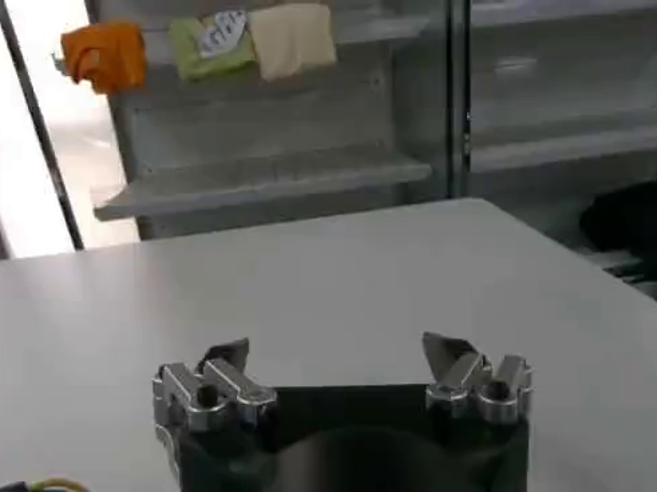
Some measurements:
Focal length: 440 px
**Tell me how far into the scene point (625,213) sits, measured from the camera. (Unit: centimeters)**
135.6

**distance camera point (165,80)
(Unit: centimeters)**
142.4

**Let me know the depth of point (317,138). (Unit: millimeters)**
1528

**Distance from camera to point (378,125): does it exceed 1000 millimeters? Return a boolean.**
True

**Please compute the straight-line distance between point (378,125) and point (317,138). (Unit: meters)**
0.212

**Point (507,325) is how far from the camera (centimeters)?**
35.1

